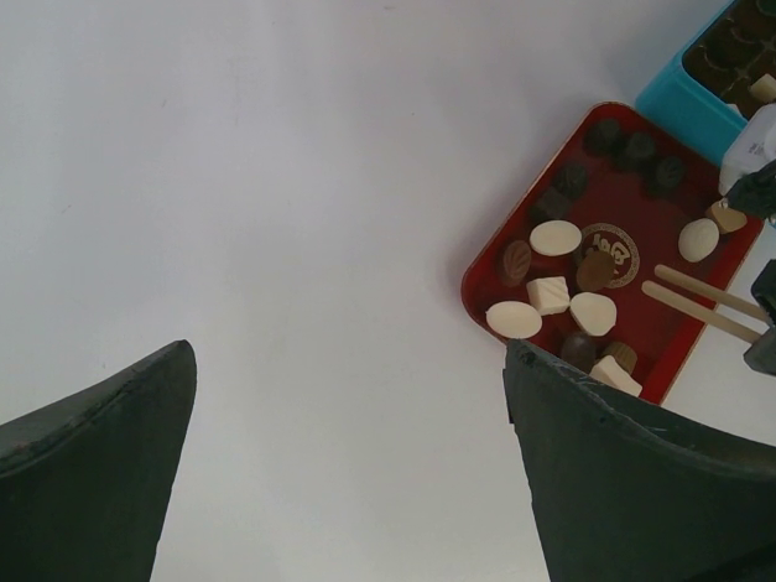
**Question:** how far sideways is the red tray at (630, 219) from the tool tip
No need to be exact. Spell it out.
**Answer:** right: two hundred thirty-one millimetres

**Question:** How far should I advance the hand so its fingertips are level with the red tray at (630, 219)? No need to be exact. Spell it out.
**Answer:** two hundred thirty-nine millimetres

